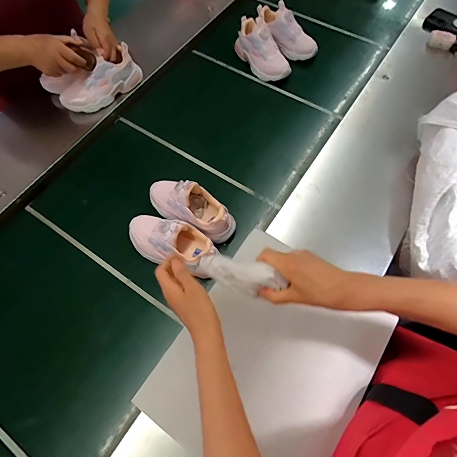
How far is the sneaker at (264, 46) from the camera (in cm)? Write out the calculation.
Edge pixels: (242, 16), (280, 80)
Actual size across the line of sight: about 20.2 cm
Apparent size = sqrt((280 - 242)^2 + (80 - 16)^2) = 74 px
Focal length: about 320 px
Depth = focal length * actual size / apparent size = 320 * 20.2 / 74 = 87.4 cm
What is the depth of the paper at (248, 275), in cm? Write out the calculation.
Edge pixels: (200, 259), (285, 288)
Actual size across the line of sight: about 12.4 cm
Apparent size = sqrt((285 - 200)^2 + (288 - 259)^2) = 90 px
Depth = focal length * actual size / apparent size = 320 * 12.4 / 90 = 44.1 cm
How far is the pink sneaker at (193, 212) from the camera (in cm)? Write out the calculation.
Edge pixels: (150, 186), (235, 228)
Actual size across the line of sight: about 19.8 cm
Apparent size = sqrt((235 - 150)^2 + (228 - 186)^2) = 95 px
Depth = focal length * actual size / apparent size = 320 * 19.8 / 95 = 66.7 cm
